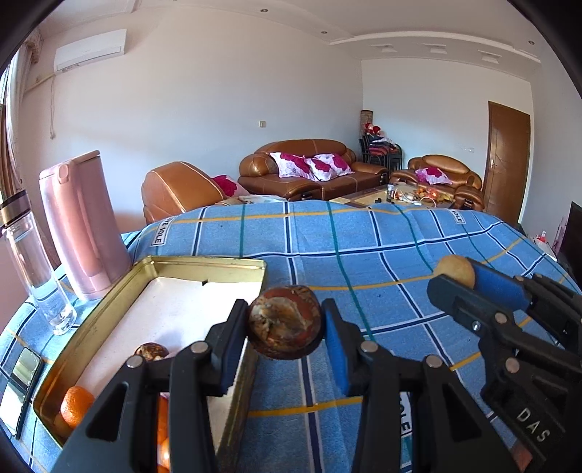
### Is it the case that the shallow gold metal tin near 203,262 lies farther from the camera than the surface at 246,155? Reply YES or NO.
NO

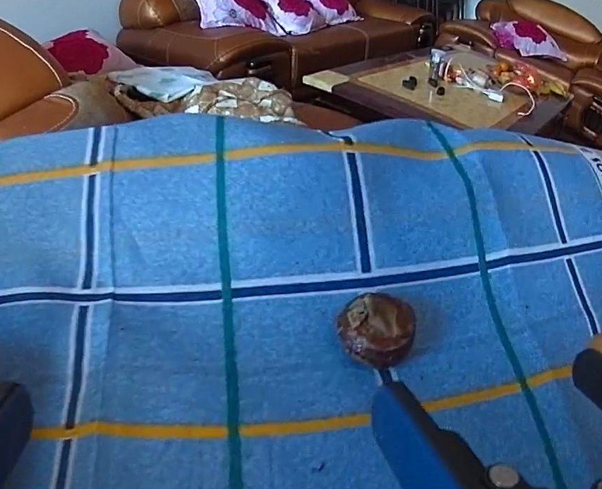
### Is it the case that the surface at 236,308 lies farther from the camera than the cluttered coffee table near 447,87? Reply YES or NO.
NO

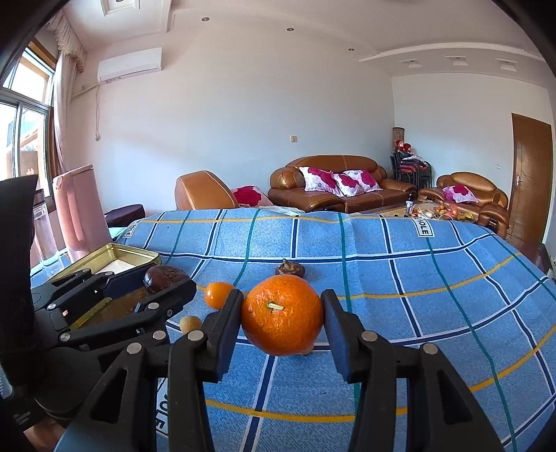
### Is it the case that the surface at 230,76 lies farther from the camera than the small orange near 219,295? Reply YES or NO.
YES

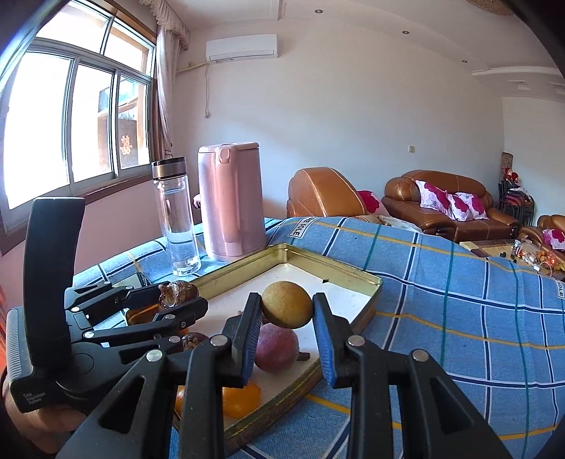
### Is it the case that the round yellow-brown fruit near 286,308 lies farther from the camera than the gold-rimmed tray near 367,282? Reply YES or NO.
NO

